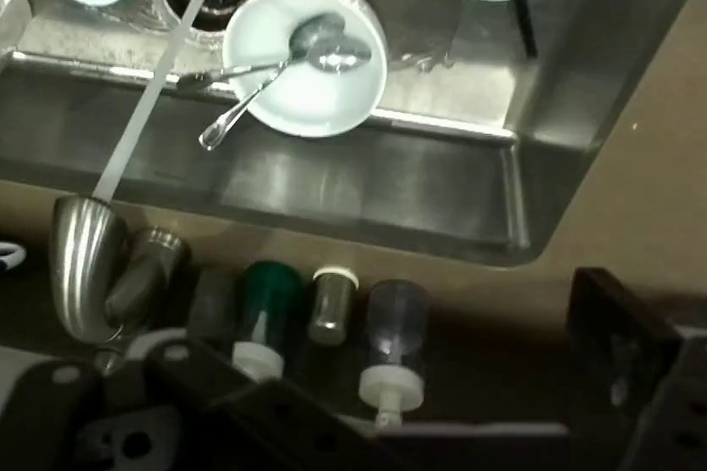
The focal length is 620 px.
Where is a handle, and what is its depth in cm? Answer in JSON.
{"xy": [210, 139], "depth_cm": 63.0}
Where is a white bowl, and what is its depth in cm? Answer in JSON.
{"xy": [316, 103], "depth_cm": 61.2}
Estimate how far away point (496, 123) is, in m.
0.62
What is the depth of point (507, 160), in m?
0.62
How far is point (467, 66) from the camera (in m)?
0.58
